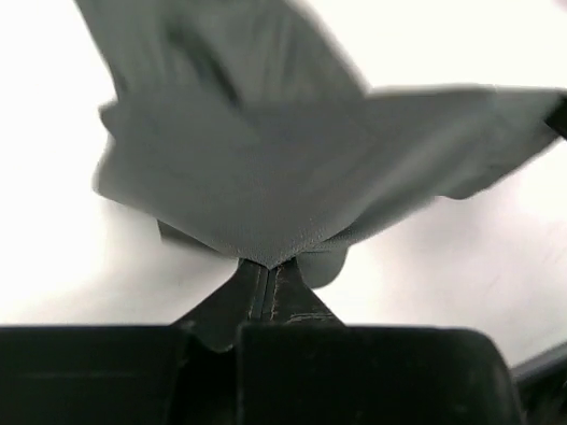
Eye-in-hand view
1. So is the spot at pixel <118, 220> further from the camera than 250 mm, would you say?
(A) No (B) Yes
B
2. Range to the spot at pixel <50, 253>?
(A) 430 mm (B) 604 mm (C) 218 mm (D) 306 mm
D
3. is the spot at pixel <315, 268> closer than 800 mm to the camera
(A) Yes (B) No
A
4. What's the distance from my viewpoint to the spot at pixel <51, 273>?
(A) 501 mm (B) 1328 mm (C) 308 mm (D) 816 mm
C
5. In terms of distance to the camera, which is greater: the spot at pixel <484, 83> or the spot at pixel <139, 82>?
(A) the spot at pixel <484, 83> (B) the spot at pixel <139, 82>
A
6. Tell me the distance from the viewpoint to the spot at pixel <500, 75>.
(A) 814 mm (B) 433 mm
B
